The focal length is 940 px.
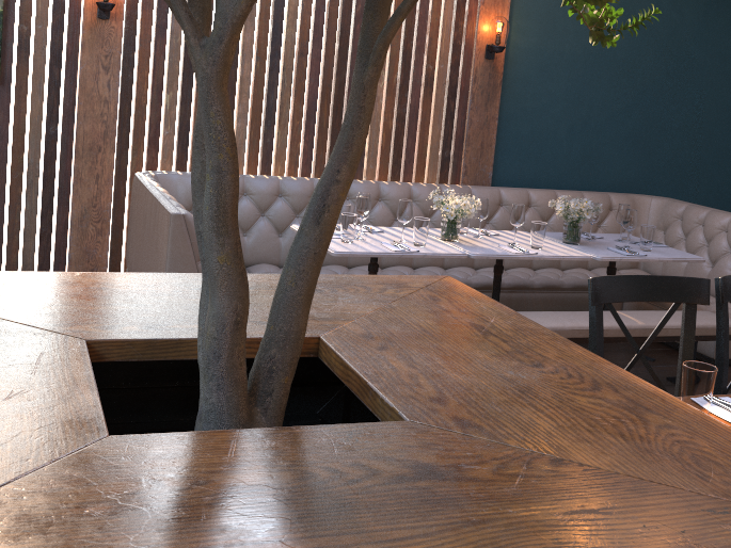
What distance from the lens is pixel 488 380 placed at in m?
1.99

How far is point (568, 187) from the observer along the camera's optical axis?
7351mm

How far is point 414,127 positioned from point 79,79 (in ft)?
7.66

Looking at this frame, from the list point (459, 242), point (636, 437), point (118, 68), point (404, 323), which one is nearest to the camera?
point (636, 437)

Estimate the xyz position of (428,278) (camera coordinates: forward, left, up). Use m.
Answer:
(2.91, -0.19, -0.01)

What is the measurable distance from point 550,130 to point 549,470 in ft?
19.4

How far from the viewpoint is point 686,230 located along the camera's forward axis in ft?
22.7

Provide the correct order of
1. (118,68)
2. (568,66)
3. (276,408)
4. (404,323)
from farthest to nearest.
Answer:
1. (568,66)
2. (118,68)
3. (404,323)
4. (276,408)

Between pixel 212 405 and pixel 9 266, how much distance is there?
466 cm

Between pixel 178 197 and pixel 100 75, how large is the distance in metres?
0.92

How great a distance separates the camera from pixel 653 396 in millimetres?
1986

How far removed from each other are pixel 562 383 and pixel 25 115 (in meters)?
4.72

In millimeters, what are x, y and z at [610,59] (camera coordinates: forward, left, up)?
(7229, -1918, 1674)

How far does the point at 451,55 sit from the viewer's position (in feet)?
22.0

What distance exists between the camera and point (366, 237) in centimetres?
543

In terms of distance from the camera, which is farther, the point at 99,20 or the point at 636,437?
the point at 99,20

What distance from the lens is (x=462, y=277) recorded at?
6412 millimetres

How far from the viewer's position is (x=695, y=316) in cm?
323

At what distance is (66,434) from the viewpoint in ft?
5.00

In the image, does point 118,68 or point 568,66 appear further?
point 568,66

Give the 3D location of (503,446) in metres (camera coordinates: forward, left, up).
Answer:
(1.64, -0.23, -0.29)

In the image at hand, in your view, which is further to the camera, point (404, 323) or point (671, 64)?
point (671, 64)

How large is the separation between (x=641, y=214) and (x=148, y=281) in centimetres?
552
